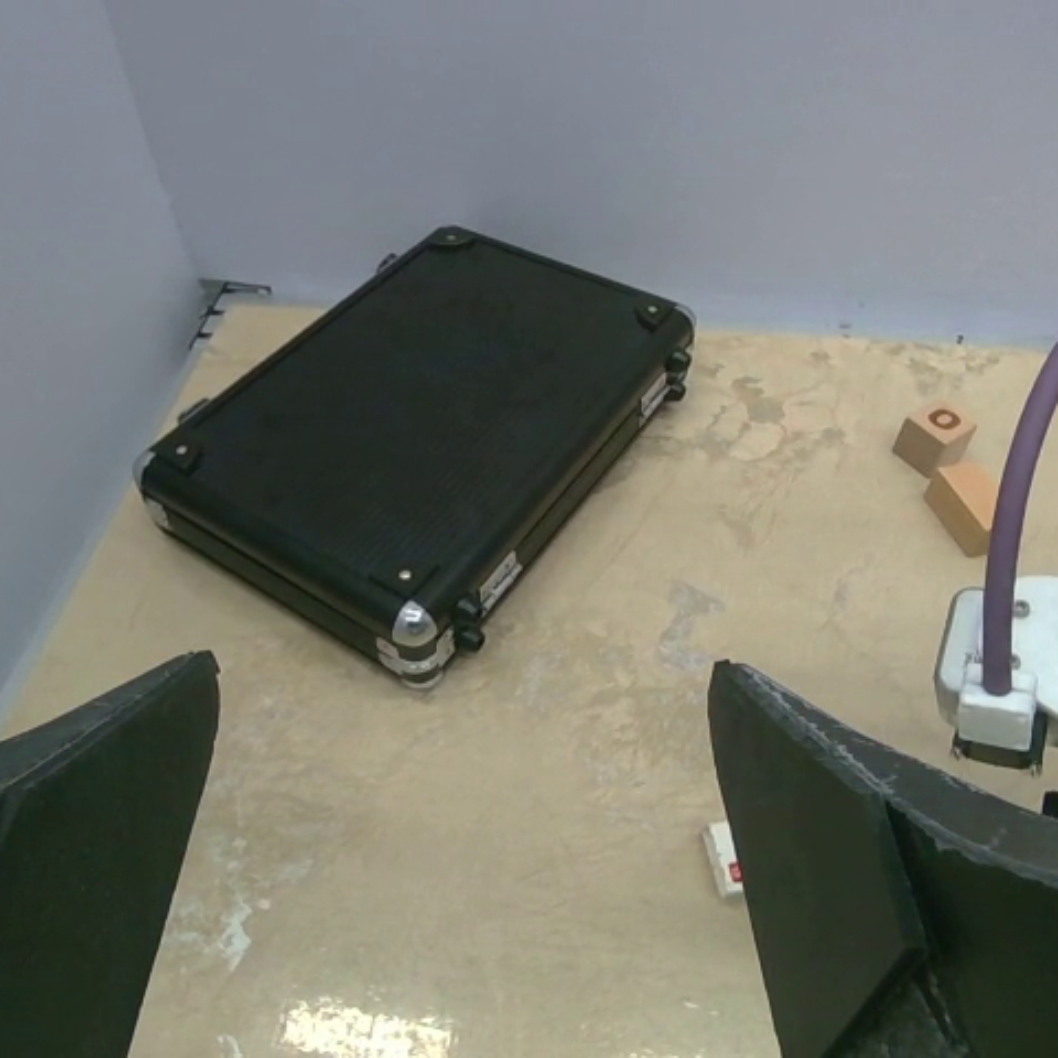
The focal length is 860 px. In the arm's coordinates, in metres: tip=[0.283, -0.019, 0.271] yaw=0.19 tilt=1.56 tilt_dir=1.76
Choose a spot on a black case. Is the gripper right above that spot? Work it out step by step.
Black case: pixel (391, 468)
Spot straight below the gripper: (511, 1021)
Gap right in the picture: about -0.060 m
Gap up in the picture: about 0.249 m
Picture right, in the arm's axes = (cos(yaw), sin(yaw)) = (cos(0.19), sin(0.19)) = (0.982, 0.189)
Picture up, in the arm's axes = (-sin(yaw), cos(yaw)) = (-0.189, 0.982)
Move = gap right * picture right + gap up * picture up = -0.060 * (0.982, 0.189) + 0.249 * (-0.189, 0.982) = (-0.106, 0.233) m
New position = tip + move = (0.283, -0.019) + (-0.106, 0.233) = (0.177, 0.214) m
Distance to move = sqrt((-0.106)^2 + 0.233^2) = 0.256 m
Lined up (within 0.02 m)? 0.256 >= 0.02, so no
